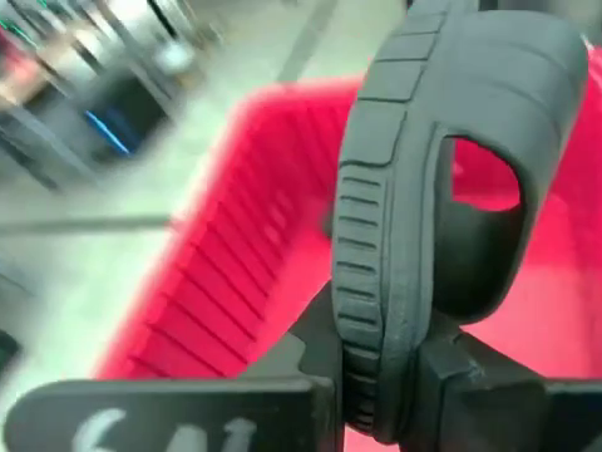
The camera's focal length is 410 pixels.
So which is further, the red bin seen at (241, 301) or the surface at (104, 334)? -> The surface at (104, 334).
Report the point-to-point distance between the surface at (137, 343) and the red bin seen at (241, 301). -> 154 mm.
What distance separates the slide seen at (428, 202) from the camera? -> 78 mm.
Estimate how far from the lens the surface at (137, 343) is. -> 367 mm.
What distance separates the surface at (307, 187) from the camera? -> 657 mm.
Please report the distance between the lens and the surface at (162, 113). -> 3354 mm.
